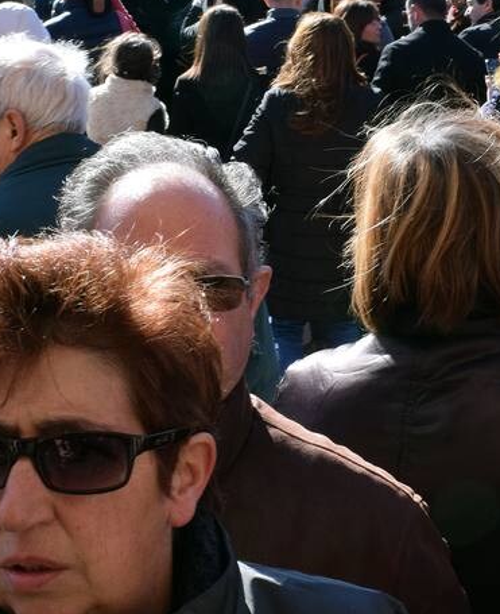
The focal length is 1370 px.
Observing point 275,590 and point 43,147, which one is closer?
point 275,590

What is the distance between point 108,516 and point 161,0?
9.28 m

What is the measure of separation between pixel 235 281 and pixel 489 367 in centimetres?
52

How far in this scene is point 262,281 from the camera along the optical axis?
8.77 ft

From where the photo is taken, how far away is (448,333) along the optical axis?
8.74 feet

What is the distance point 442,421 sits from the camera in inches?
102

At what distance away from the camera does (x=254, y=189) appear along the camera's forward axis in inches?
117

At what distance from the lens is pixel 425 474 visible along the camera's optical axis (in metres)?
2.61

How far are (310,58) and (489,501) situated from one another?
11.1 feet

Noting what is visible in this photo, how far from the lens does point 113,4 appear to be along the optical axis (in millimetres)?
9649

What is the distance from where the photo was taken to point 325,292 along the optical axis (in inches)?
222

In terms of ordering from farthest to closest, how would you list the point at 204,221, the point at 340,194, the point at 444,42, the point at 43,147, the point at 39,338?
1. the point at 444,42
2. the point at 340,194
3. the point at 43,147
4. the point at 204,221
5. the point at 39,338

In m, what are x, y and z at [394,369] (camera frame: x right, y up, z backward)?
(0.28, -0.12, -2.66)

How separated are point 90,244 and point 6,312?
17cm

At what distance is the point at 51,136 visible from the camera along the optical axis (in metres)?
3.85

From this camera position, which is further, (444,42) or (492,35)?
(492,35)

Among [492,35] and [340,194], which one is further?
[492,35]

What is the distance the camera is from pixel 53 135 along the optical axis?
387 cm

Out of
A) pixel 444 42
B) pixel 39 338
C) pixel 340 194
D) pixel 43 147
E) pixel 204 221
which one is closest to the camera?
pixel 39 338

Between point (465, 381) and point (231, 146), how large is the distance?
5.02 metres

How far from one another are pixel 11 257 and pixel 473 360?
123 cm

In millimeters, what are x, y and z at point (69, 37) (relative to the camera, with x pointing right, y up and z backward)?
(-1229, 1834, -9276)

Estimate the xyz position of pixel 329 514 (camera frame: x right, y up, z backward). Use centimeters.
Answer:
(13, -34, -224)
